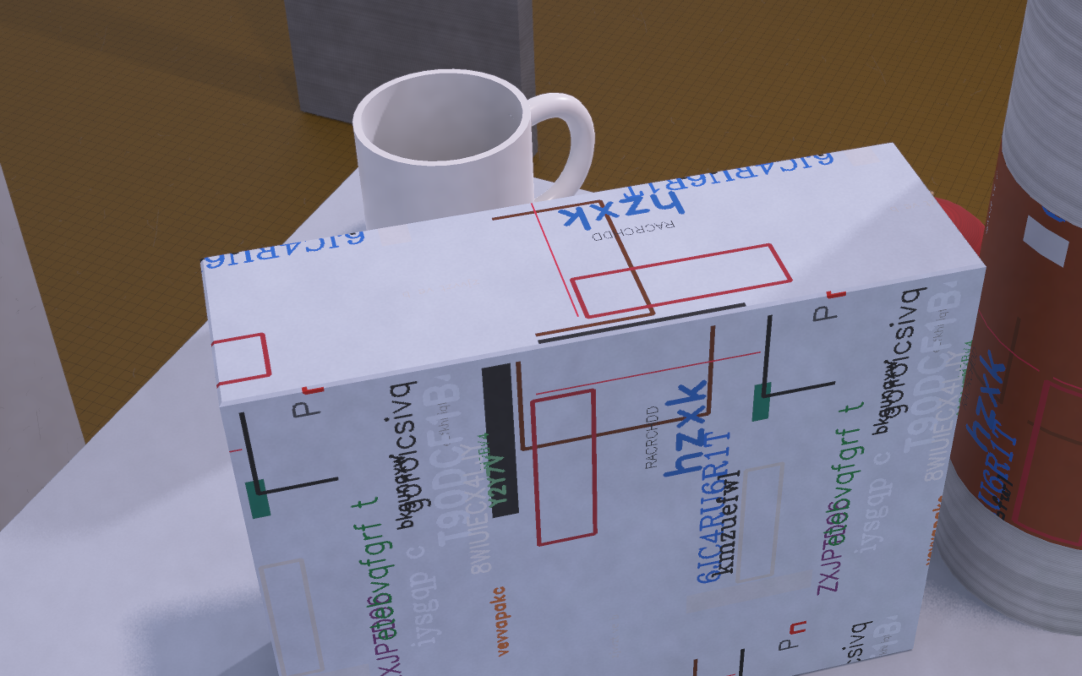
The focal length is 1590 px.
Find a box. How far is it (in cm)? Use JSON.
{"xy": [603, 426], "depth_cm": 41.1}
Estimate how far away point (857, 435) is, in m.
0.44
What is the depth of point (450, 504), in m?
0.42
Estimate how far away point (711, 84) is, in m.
2.24
